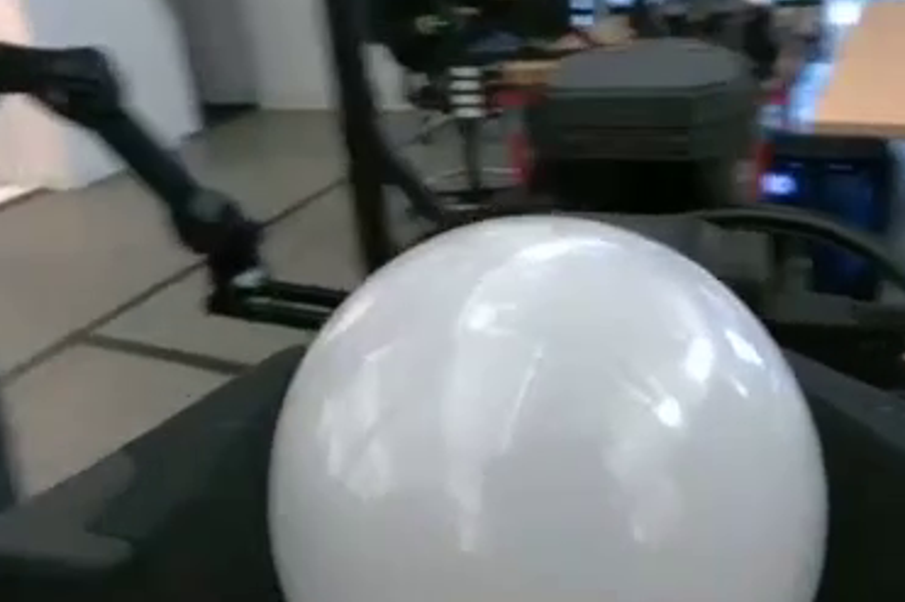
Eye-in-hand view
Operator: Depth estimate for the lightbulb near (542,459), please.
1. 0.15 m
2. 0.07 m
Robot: 2.
